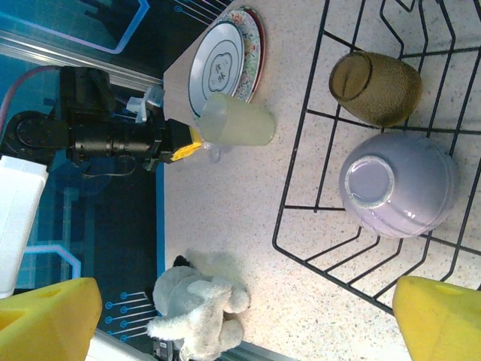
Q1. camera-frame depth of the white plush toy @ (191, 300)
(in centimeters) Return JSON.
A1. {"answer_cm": 48.9}

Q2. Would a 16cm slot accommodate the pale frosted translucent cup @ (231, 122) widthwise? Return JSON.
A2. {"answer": true}

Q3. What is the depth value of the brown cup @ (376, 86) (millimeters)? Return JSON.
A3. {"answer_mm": 278}

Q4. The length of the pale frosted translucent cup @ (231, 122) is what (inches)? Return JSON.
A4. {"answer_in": 5.0}

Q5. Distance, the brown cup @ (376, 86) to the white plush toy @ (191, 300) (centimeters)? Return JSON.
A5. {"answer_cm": 41.4}

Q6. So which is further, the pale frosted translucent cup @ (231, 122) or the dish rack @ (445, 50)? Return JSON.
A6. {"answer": "pale frosted translucent cup"}

